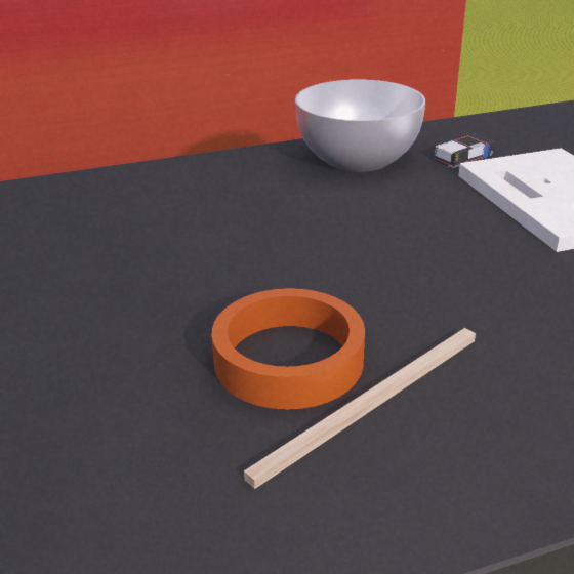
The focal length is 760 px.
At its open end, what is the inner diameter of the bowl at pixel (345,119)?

roughly 120 mm

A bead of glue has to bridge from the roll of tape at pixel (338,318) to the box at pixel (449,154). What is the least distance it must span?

roughly 294 mm

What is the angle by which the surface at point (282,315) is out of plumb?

roughly 0 deg

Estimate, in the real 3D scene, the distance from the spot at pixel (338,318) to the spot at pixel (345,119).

roughly 363 mm

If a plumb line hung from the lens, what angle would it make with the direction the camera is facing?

roughly 58 deg

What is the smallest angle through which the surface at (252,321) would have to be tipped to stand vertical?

roughly 0 deg

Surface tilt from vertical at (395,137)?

roughly 10 deg

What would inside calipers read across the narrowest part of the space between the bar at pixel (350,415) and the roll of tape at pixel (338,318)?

roughly 13 mm

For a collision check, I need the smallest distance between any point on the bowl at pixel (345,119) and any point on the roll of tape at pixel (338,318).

roughly 229 mm

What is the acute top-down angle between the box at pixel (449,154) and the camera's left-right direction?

roughly 35 deg

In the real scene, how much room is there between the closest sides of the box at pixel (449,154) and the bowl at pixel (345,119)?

roughly 23 mm

